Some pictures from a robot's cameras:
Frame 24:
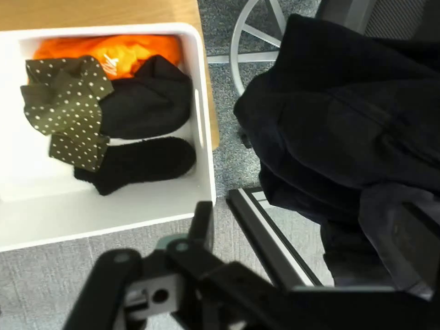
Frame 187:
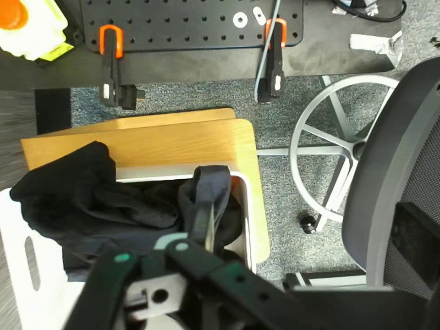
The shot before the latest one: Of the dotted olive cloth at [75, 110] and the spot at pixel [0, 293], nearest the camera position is the dotted olive cloth at [75, 110].
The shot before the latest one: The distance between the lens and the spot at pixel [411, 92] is 10 in.
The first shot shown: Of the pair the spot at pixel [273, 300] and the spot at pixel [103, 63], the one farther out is the spot at pixel [103, 63].
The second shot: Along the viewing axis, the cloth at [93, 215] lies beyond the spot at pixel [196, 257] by 14 in.
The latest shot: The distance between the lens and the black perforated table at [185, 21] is 19 in.
